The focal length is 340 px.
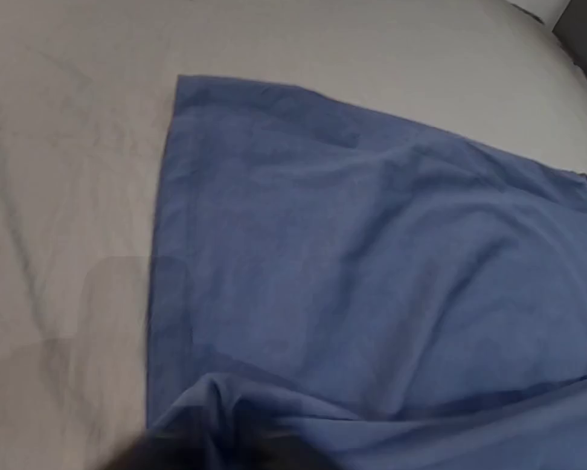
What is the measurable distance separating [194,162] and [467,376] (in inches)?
8.65

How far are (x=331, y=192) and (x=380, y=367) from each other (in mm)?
112

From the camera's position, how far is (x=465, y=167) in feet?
0.972

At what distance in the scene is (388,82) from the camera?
0.322m

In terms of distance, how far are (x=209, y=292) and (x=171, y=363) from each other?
4.1 centimetres

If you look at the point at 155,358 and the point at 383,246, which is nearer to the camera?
the point at 155,358

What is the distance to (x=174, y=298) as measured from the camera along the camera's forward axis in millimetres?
158

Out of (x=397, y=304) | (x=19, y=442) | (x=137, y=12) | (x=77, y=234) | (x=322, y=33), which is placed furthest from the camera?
(x=322, y=33)

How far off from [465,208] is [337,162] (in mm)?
118

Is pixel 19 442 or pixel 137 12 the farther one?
pixel 137 12

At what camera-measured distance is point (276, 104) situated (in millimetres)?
251

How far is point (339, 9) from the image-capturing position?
15.23 inches

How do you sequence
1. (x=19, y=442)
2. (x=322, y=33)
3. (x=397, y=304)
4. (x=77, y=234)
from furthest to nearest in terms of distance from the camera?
(x=322, y=33) → (x=397, y=304) → (x=77, y=234) → (x=19, y=442)

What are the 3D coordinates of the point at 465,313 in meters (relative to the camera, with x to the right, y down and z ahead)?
(0.120, 0.051, 0.218)

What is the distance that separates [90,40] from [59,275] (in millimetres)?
219

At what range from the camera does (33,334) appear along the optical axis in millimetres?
125

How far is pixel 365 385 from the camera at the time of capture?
17.0 cm

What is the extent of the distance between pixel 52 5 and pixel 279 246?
352 millimetres

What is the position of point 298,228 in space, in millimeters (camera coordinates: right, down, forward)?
(3, -4, 203)

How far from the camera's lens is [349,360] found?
6.87 inches

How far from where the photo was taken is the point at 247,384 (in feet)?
0.459

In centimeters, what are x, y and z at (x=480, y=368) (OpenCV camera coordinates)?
(13.0, 8.5, 20.3)
